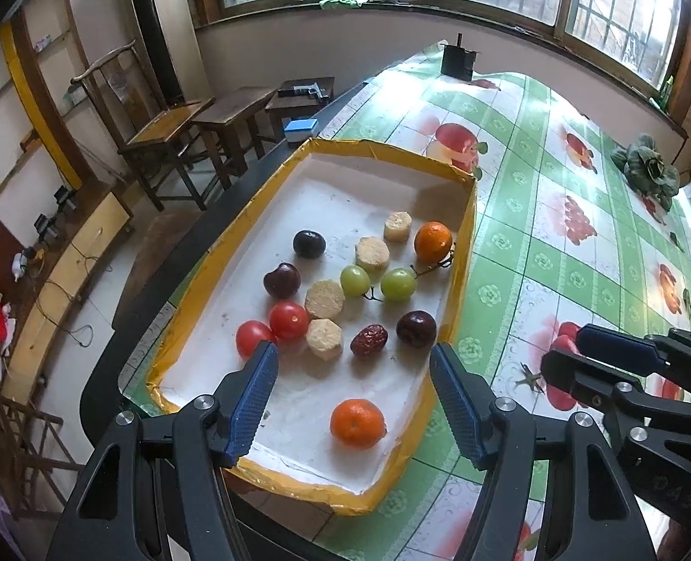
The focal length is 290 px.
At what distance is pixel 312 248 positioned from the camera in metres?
0.245

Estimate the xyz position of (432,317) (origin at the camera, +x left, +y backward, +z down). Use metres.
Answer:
(-0.071, -0.229, 0.030)

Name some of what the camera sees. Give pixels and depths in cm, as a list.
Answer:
- tray (464, 233): 22.9 cm

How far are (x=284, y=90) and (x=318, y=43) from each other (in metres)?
0.357

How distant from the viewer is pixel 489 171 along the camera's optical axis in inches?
12.29

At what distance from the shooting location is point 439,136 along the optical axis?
1.040ft

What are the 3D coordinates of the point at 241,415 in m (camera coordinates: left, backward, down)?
(0.031, -0.074, 0.040)

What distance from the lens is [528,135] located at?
0.335 metres

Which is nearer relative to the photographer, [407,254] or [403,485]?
[403,485]

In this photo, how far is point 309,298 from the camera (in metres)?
0.224

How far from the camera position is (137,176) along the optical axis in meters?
1.169

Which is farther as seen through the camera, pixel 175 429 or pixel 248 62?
pixel 248 62

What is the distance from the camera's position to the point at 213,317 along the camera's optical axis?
0.232 m

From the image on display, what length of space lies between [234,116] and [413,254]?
44.30 inches

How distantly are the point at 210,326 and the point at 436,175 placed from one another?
257 millimetres

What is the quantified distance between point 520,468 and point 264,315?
216 mm

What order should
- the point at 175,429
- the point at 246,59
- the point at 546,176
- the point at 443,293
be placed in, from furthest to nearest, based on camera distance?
the point at 246,59, the point at 546,176, the point at 443,293, the point at 175,429

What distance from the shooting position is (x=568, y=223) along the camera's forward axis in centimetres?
27.7
